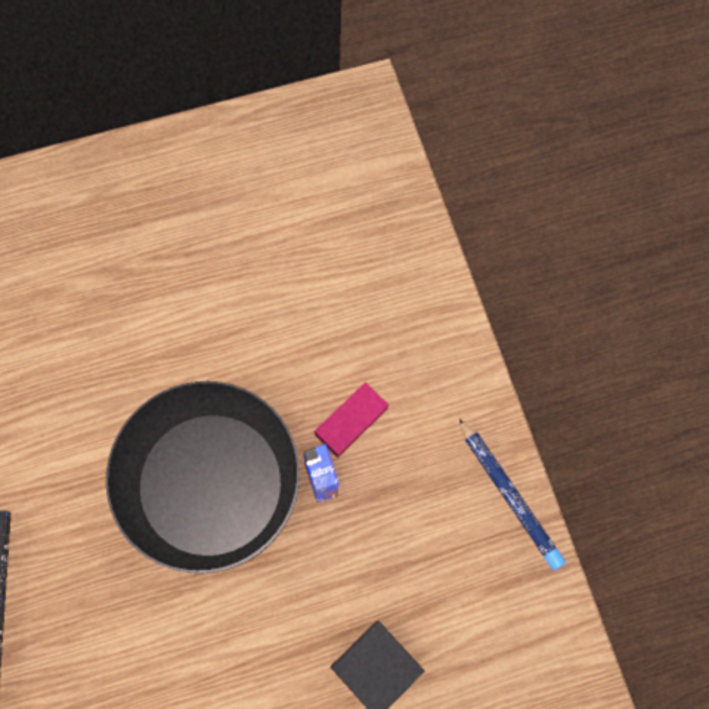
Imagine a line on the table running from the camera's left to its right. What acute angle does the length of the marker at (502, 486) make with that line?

~58°

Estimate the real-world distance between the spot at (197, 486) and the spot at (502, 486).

~24.1cm

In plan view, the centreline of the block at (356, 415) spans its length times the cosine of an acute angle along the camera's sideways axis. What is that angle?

~45°

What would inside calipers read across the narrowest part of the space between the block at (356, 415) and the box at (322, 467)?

~0.7cm

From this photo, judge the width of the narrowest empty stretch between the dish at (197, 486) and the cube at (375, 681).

~9.3cm

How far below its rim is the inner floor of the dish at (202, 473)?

~4.7cm

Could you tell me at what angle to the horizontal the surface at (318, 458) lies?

~0°

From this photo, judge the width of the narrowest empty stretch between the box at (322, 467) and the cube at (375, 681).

~9.9cm

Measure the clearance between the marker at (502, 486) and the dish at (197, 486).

~13.7cm

